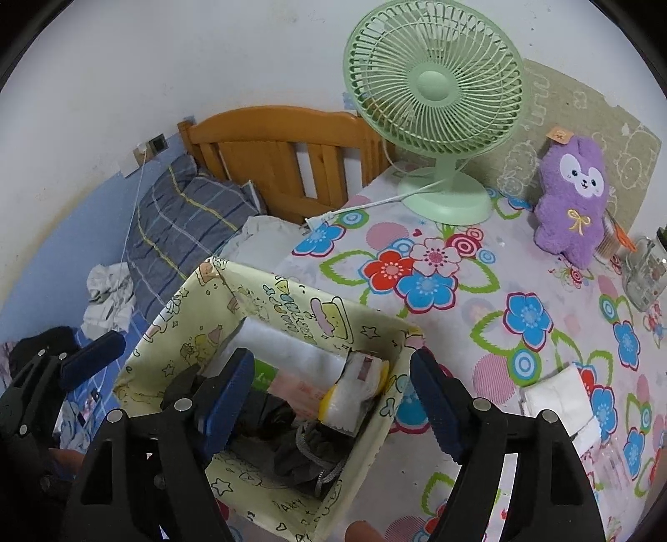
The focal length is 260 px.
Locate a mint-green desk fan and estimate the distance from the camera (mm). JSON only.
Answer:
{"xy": [434, 100], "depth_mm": 199}

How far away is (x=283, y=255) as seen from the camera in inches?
18.60

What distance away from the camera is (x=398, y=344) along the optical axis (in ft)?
0.55

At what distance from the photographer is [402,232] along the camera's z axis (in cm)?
35.4

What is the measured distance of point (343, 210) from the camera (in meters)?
0.39

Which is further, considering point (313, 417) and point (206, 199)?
point (206, 199)

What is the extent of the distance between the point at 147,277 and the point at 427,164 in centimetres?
84.9

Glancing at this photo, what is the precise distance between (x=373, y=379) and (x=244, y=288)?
0.455 feet

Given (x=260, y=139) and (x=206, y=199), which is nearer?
(x=260, y=139)

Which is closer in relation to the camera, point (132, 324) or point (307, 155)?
point (307, 155)

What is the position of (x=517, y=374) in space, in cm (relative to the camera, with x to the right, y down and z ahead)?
(19.3, 9.2, 20.3)

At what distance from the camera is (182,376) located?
0.578ft

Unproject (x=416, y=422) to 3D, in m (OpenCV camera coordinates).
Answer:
(0.076, 0.122, 0.198)

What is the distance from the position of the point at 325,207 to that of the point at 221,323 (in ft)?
1.85

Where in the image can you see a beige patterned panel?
(584, 109)

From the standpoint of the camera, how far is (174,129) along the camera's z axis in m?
0.85

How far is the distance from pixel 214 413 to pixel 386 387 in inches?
3.83

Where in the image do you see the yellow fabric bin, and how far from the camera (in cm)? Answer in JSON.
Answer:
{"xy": [292, 309], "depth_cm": 20.4}

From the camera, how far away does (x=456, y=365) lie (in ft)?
0.74

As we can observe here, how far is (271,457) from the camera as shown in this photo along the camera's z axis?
167mm

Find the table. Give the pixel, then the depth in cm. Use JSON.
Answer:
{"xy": [492, 292], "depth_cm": 27.1}
